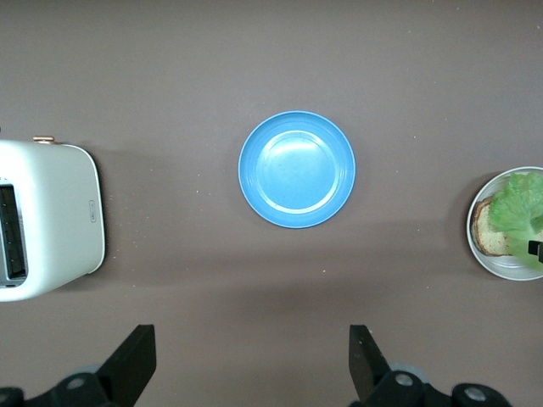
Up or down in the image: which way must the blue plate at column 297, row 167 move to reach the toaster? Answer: down
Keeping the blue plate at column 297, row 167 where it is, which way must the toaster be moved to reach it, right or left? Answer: right
